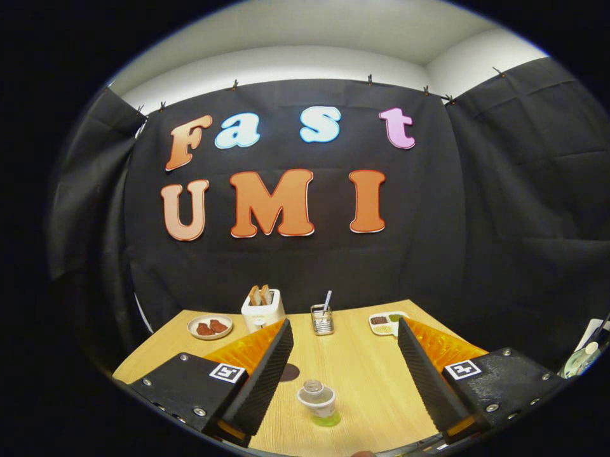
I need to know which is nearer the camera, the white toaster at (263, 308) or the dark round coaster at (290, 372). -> The dark round coaster
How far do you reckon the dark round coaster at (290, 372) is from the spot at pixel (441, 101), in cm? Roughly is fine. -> 167 centimetres
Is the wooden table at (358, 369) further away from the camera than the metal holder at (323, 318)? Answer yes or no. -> No
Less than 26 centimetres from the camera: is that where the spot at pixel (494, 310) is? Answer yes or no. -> No
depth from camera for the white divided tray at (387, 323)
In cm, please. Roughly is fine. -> 61 centimetres
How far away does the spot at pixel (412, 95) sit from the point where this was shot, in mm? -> 852 millimetres
